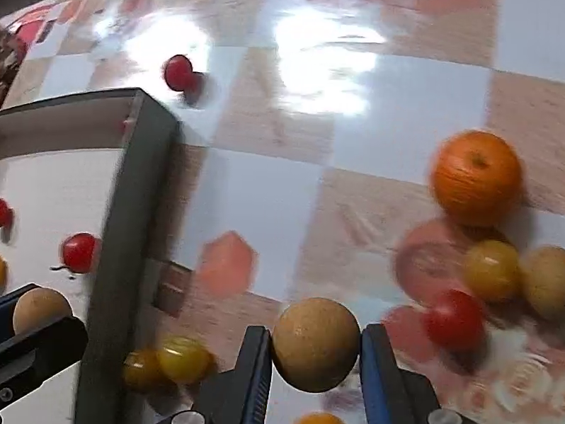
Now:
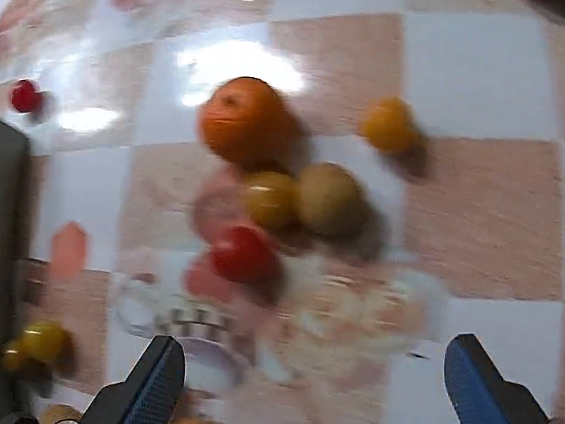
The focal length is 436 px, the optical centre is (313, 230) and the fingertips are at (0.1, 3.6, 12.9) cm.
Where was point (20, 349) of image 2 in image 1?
[149, 364]
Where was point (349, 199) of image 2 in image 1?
out of view
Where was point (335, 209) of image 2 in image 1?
[562, 296]
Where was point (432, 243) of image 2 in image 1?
out of view
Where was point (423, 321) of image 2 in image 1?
out of view
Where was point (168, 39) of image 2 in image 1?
[374, 56]
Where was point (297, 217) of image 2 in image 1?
[522, 296]
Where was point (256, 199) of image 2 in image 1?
[487, 270]
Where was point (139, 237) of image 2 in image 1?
[325, 271]
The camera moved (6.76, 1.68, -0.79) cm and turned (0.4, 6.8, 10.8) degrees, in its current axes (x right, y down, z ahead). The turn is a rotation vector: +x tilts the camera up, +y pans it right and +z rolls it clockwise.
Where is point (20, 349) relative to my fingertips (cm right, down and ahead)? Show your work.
Same point in image 1: (149, 364)
Lens distortion: too large to triangulate
Estimated depth ≈ 18.4 cm
Right of the camera ≈ -15.3 cm
Down from the camera ≈ 6.2 cm
Offset = (right, down, depth) - fingertips = (-15.3, 6.2, 18.4) - (0.1, 3.6, 12.9) = (-15.4, 2.6, 5.5) cm
Would the fingertips close on that exact spot? no
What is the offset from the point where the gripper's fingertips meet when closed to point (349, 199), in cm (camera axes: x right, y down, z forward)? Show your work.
Same point in image 1: out of view, so can't triangulate
Estimated depth ≈ 15.0 cm
Right of the camera = (x - centre x) * depth / focal length = (349 - 313) * 15.0 / 436 = 1.2 cm
Down from the camera = (y - centre y) * depth / focal length = (199 - 230) * 15.0 / 436 = -1.1 cm
Offset = (right, down, depth) - fingertips = (1.2, -1.1, 15.0) - (0.1, 3.6, 12.9) = (1.1, -4.7, 2.1) cm
Would the fingertips close on that exact spot? no
